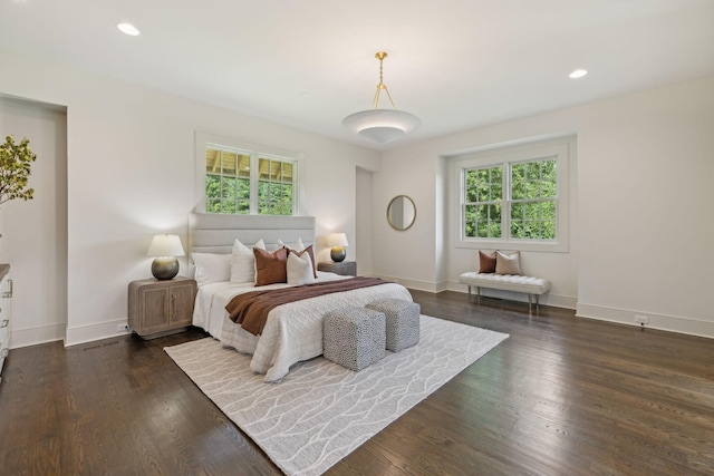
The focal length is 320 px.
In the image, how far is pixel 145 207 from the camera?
382 cm

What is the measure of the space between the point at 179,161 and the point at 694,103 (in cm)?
625

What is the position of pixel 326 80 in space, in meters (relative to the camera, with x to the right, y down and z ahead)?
(-0.35, -1.80, 3.61)

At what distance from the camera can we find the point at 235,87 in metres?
3.82

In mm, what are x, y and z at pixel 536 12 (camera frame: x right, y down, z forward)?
(1408, -1772, 2486)

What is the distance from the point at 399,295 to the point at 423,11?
280 cm

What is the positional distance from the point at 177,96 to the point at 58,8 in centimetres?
161

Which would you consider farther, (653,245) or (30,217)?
(653,245)

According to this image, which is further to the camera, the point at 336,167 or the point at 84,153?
the point at 336,167

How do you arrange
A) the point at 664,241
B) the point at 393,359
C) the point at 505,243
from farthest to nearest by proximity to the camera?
the point at 505,243 > the point at 664,241 > the point at 393,359

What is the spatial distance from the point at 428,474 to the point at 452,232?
5125 millimetres

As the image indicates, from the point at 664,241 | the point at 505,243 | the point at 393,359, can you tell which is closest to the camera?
the point at 393,359

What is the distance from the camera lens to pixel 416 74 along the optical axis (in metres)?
3.46

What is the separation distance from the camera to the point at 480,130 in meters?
5.44

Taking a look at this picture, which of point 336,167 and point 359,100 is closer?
point 359,100

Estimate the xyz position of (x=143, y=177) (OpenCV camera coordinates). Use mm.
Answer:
(-2568, -724, 3801)

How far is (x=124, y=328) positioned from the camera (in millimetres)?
3631

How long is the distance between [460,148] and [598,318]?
338 cm

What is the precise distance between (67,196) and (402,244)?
5262mm

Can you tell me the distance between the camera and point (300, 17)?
2.54 metres

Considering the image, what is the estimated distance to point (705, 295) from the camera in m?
3.64

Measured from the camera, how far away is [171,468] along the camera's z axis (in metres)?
1.64

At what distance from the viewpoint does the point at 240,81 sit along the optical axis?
367cm
